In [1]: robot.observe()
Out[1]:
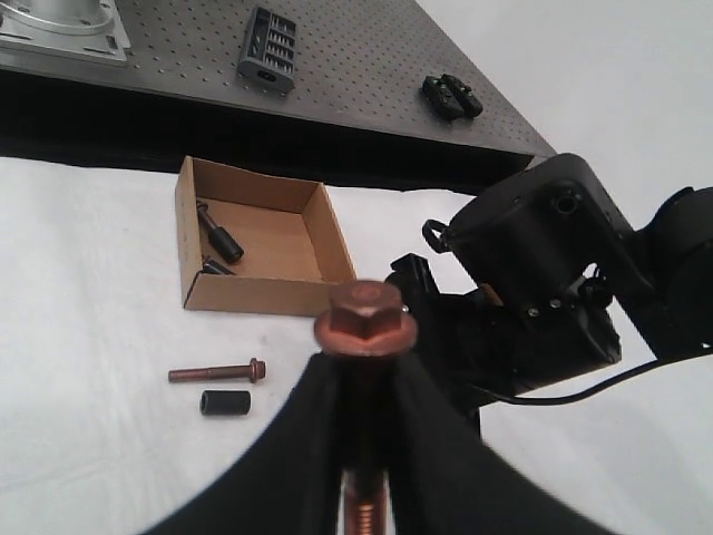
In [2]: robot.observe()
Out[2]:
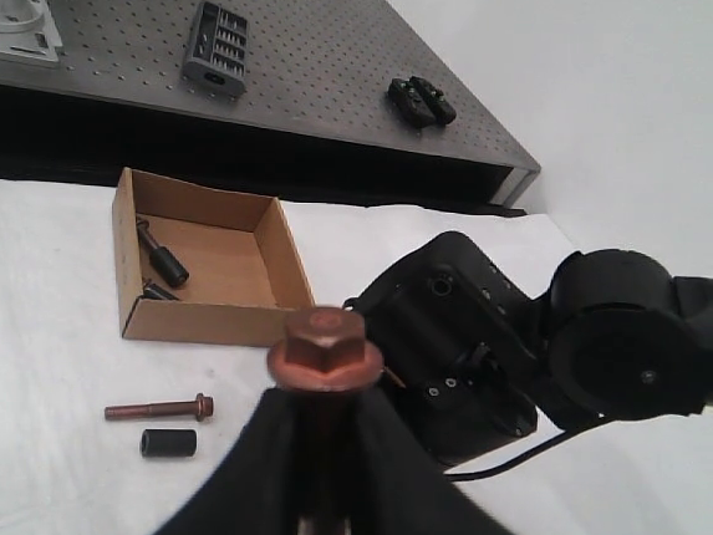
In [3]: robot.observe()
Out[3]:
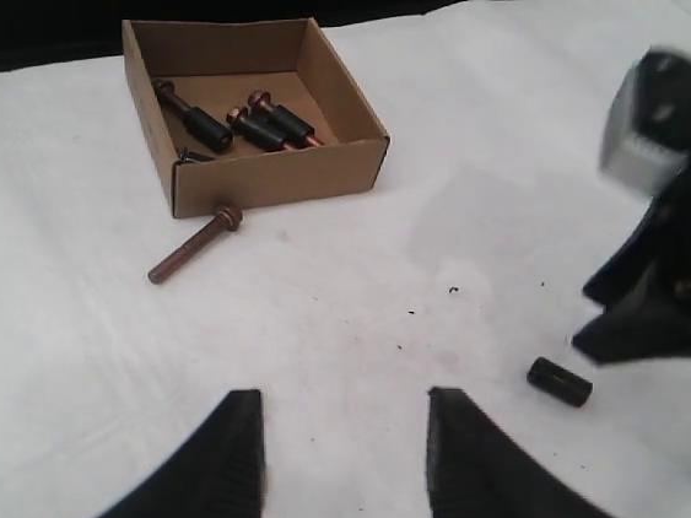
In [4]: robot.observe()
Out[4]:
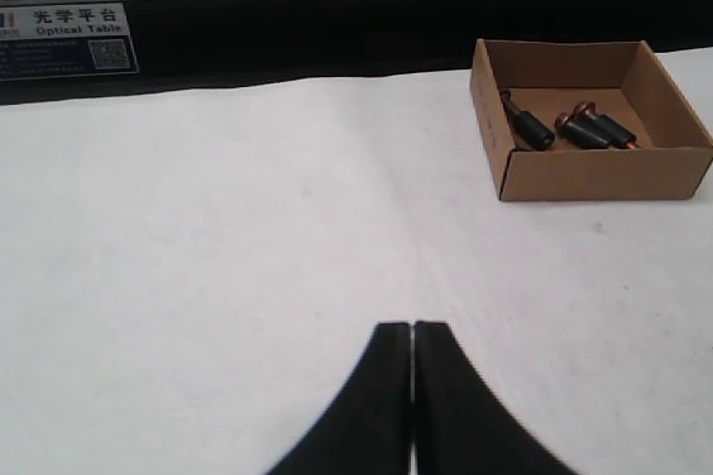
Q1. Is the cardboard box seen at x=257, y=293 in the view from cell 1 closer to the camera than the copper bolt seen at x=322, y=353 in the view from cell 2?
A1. no

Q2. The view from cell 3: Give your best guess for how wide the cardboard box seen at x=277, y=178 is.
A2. about 153 millimetres

